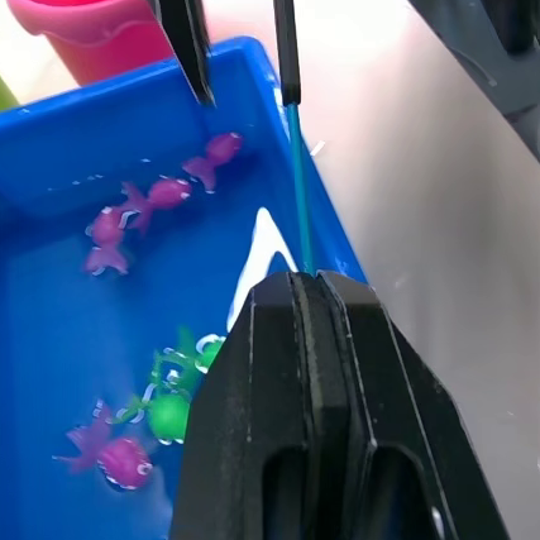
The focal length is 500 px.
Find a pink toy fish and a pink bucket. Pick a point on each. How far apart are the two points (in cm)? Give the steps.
Pink toy fish: pixel (223, 148), depth ≈ 26.3 cm
Pink bucket: pixel (82, 18), depth ≈ 24.9 cm
Difference across the image ≈ 9.4 cm
Depth difference = 26.3 - 24.9 = 1.4 cm
Distance = sqrt(difference across the image^2 + depth difference^2) = sqrt(9.4^2 + 1.4^2) = 9.5 cm
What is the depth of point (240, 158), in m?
0.272
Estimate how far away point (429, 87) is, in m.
0.314
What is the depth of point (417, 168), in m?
0.282
